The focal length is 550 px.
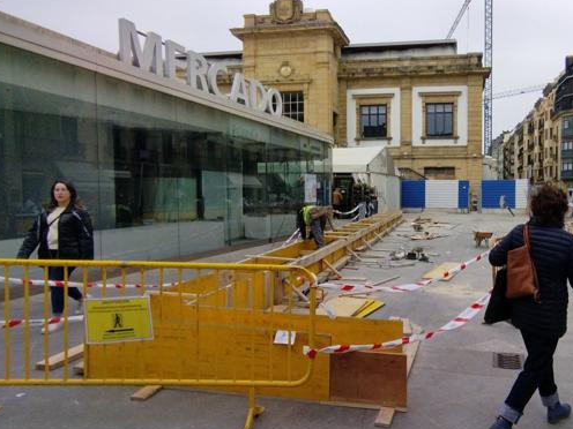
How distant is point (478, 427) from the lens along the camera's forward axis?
3885mm

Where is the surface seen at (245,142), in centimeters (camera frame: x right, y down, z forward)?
(-110, -194, 1476)

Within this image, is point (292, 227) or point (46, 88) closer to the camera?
point (46, 88)

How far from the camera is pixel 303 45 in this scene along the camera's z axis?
141 feet

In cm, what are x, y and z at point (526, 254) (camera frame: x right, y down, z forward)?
(160, 27, 371)

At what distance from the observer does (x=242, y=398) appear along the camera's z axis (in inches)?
172

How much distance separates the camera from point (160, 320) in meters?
4.50

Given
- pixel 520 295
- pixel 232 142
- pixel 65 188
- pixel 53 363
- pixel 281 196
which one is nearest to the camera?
pixel 520 295

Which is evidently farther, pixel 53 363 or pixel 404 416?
pixel 53 363

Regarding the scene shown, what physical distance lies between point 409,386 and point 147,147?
26.3 feet

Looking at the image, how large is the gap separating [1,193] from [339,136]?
4022cm

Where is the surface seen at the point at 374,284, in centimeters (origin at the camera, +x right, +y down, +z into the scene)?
(159, 126, 994)

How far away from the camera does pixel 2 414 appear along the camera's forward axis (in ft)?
13.2

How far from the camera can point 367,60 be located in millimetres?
46048

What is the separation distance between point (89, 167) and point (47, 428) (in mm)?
6425

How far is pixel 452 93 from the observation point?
4487cm

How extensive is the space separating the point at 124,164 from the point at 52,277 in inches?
149

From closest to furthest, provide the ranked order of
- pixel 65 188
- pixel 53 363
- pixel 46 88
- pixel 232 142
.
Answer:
pixel 53 363 → pixel 65 188 → pixel 46 88 → pixel 232 142

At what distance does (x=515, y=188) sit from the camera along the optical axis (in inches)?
1553

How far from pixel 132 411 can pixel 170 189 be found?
8.12 meters

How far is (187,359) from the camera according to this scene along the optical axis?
442cm

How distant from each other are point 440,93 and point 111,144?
129 feet

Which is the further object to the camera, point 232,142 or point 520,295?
point 232,142
